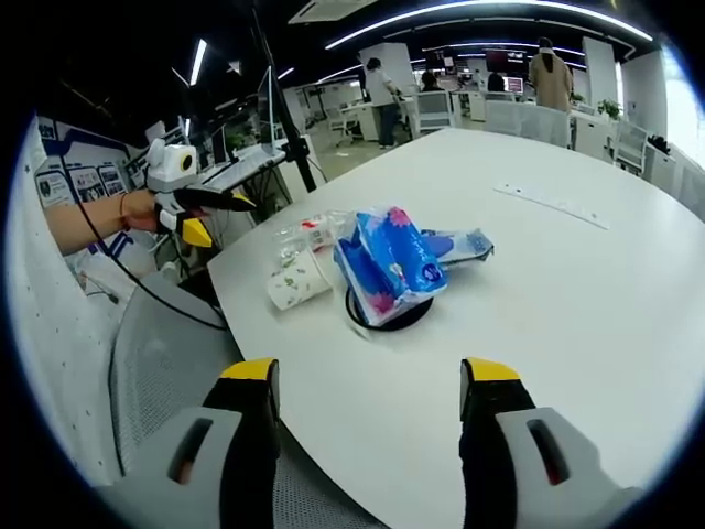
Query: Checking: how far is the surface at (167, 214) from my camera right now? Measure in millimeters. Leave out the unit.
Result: 218
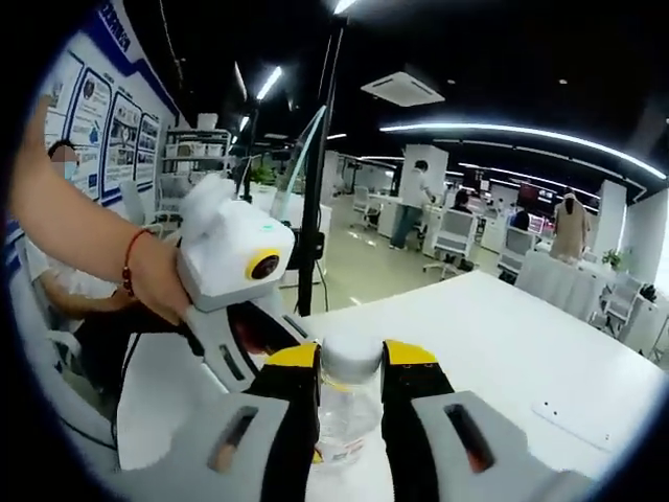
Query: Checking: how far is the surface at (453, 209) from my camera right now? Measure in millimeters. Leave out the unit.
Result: 2542
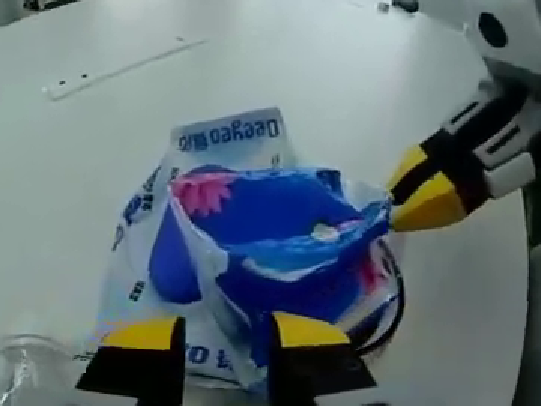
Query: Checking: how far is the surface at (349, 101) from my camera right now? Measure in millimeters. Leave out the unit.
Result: 413
